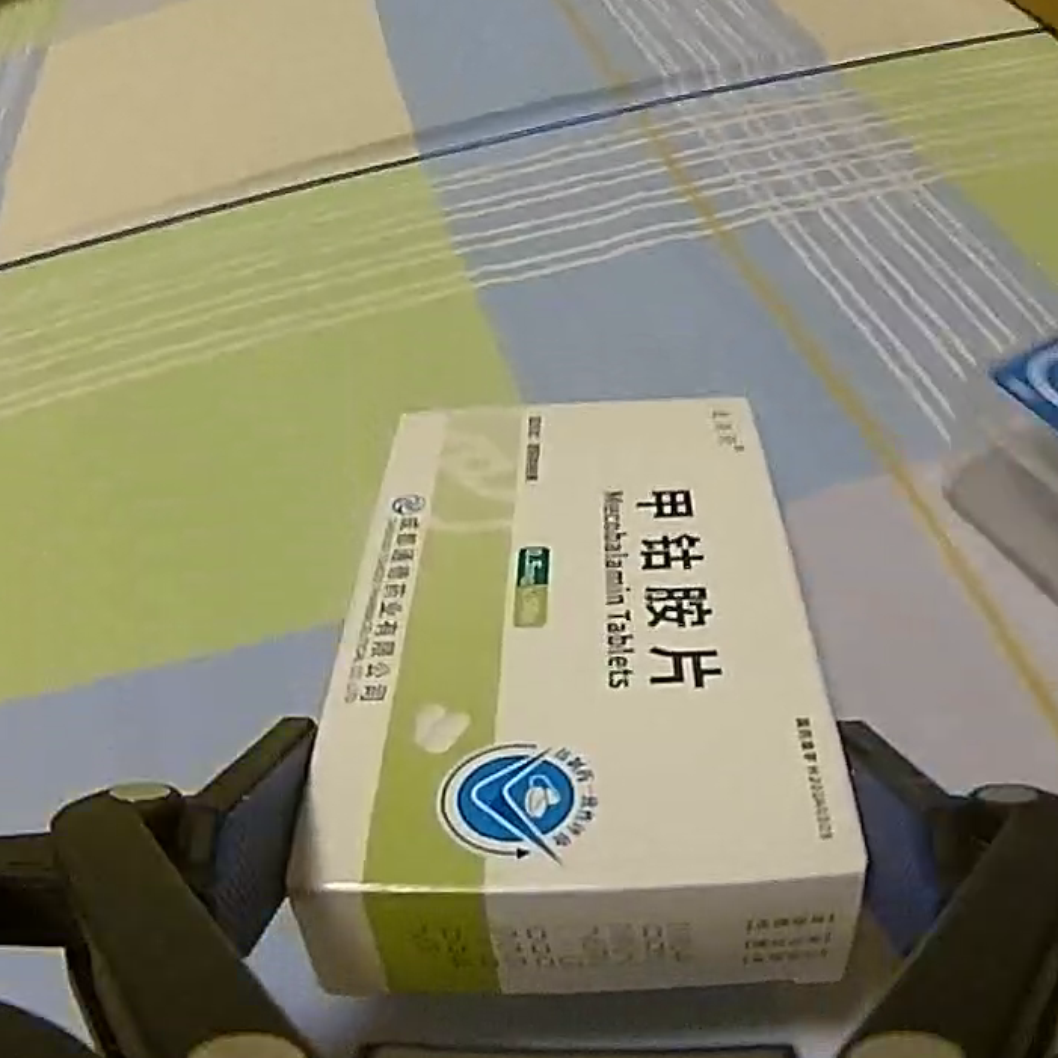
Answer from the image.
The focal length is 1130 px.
To fit around the white box, the fingers should spread 6.5 centimetres.
